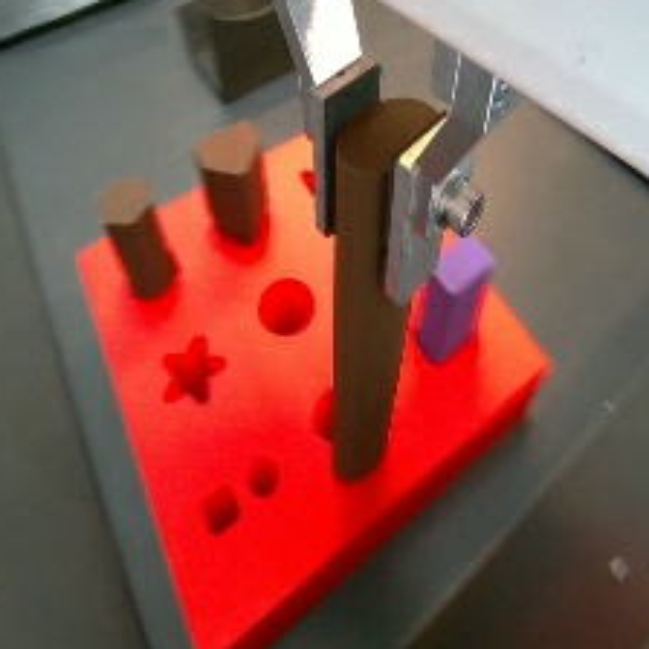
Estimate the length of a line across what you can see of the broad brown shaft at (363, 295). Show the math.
Real size: about 14.9 cm
Endpoints: (338, 472), (391, 99)
Size in pixels = sqrt((391 - 338)^2 + (472 - 99)^2) = 377 px
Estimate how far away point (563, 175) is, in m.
0.43
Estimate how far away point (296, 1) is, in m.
0.11
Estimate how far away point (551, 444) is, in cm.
30.7
